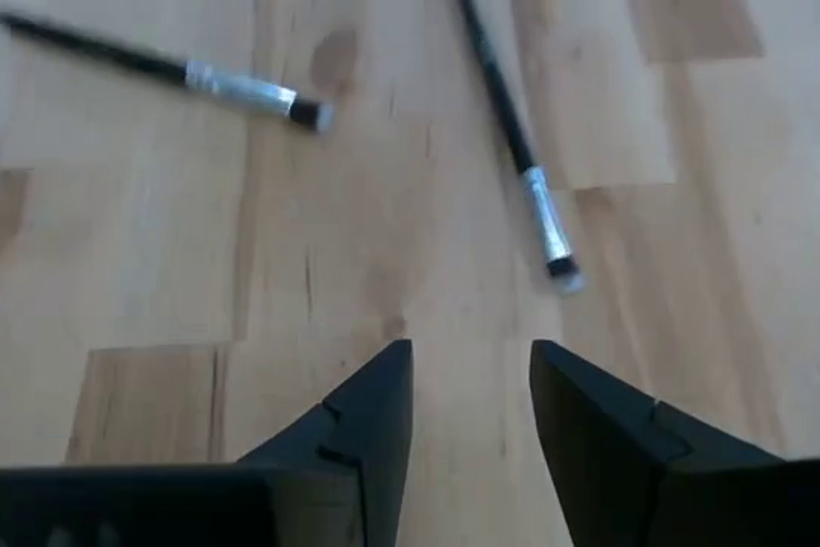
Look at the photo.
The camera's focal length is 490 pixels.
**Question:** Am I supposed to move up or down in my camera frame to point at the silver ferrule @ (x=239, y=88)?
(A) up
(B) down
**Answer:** (A)

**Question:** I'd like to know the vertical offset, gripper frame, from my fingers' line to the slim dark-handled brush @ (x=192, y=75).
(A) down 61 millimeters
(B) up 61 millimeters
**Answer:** (B)

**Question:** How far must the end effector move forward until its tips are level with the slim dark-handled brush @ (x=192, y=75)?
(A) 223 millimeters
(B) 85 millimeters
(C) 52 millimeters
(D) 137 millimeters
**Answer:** (B)

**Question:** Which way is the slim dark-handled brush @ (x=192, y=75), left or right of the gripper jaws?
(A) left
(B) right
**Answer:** (A)

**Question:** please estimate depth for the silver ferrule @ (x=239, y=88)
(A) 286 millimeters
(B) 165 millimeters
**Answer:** (B)

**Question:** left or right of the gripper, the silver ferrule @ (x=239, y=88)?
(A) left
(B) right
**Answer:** (A)

